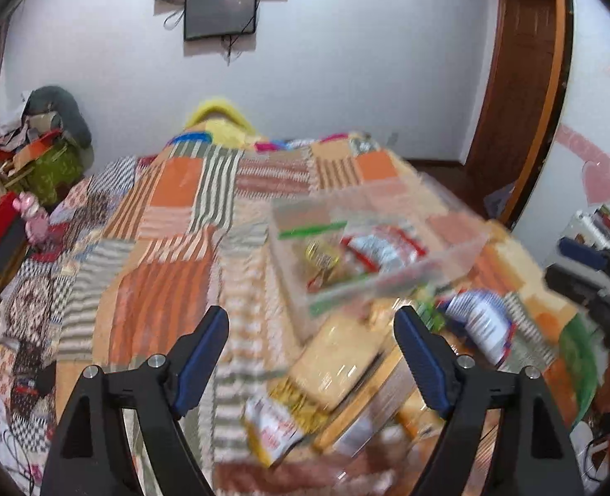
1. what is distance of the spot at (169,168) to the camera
It's 0.584 m away.
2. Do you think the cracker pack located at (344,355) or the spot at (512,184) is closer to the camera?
The cracker pack located at (344,355) is the nearer one.
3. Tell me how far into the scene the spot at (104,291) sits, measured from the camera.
I'd say 0.318 m.
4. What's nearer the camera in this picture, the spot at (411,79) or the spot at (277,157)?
The spot at (277,157) is nearer the lens.
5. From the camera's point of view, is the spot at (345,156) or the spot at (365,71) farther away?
the spot at (365,71)
